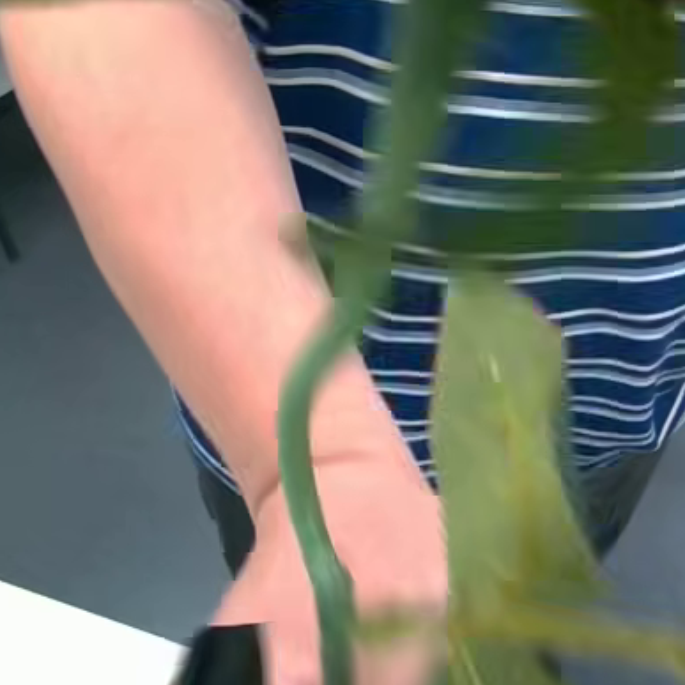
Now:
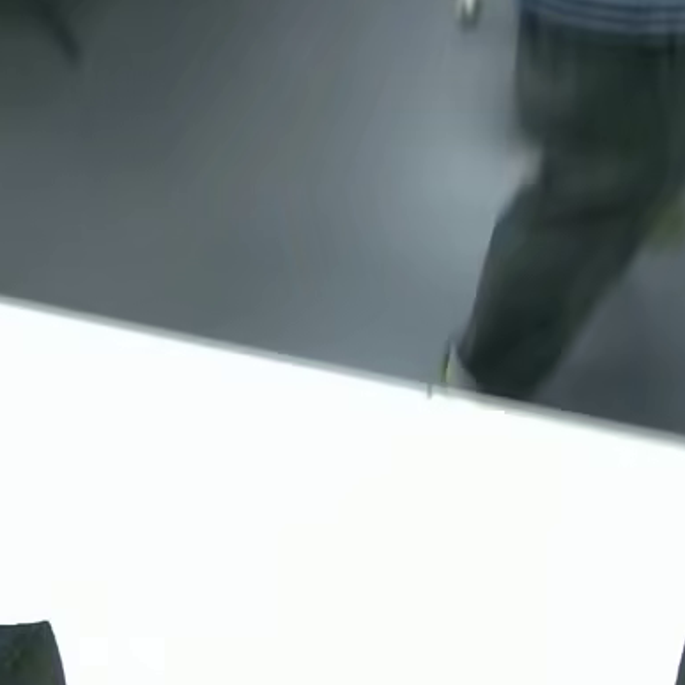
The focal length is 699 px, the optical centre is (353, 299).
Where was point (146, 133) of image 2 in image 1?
[66, 346]
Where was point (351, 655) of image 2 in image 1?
out of view
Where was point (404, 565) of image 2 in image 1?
out of view
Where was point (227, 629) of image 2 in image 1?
out of view
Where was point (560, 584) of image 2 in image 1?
out of view
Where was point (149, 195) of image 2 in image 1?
[57, 410]
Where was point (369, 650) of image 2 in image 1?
out of view
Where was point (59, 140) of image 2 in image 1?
out of view
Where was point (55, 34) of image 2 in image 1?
out of view
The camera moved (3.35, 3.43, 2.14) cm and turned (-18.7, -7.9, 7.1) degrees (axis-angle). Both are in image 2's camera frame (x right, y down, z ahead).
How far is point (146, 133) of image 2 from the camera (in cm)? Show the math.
Same point in image 1: (66, 346)
Lens distortion: small
With the camera's turn undone = (66, 346) rotated by (18.7, 7.9, -7.1) degrees = (162, 146)
Parallax in x = 162 - 146 = 16 px
Pixels from centre = 162 - 353 = -191 px
Depth = (focal length * move right - pixels from centre * move ahead) / parallax = (699 * 3.35 - (-191) * 2.14) / 16 = (2341.65 - (-408.74)) / 16 = 2750.39 / 16 = 171.9 cm
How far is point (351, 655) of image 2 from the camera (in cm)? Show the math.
Same point in image 1: out of view, so can't triangulate
Depth ~ 38.9 cm
